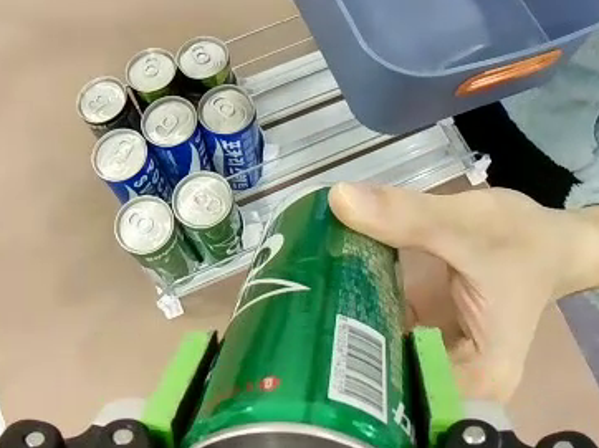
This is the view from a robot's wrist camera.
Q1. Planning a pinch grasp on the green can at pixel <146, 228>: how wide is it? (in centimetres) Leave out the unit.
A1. 4.6

